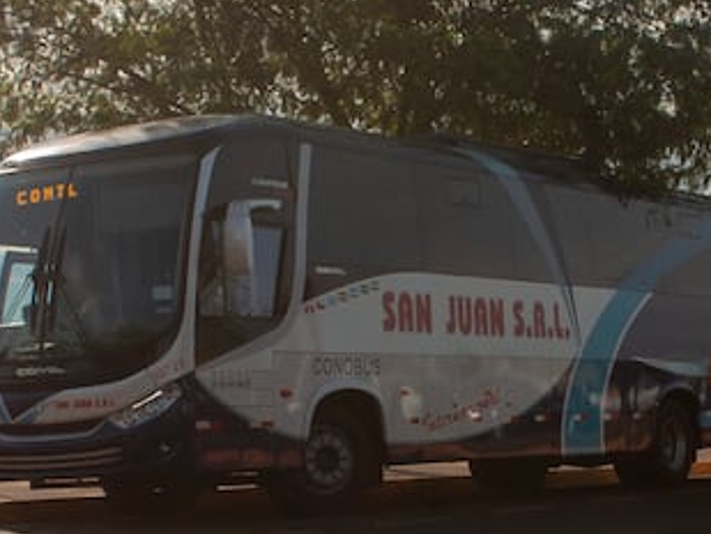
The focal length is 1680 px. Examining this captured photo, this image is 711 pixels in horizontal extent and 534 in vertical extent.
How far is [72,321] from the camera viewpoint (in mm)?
15174

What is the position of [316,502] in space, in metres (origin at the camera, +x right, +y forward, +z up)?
(-0.37, 15.95, -2.23)

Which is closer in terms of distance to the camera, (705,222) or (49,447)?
(49,447)

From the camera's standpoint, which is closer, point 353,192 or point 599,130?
point 353,192

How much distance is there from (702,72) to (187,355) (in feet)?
28.8

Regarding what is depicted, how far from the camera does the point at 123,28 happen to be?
67.7 feet

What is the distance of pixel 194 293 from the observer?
14.9m

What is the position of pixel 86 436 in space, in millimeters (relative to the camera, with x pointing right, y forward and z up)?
(-2325, 14816, -1470)

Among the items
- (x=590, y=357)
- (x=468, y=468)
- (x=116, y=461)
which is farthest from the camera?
(x=468, y=468)

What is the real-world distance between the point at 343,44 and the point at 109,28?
2.96m

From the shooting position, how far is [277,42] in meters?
20.8

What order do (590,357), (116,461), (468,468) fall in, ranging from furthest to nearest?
(468,468) → (590,357) → (116,461)

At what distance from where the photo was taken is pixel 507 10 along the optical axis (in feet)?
67.4

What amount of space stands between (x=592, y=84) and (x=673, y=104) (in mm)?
1234

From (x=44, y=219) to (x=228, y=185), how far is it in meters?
1.81

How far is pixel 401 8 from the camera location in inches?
797

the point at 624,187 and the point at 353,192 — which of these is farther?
the point at 624,187

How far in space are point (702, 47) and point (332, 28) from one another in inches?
185

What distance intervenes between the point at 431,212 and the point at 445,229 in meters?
0.33

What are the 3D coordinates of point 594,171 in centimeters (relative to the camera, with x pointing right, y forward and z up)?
(297, 2067, 119)

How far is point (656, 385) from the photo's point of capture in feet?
69.0

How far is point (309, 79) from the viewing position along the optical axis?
20.7 metres

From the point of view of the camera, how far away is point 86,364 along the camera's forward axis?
14975 millimetres
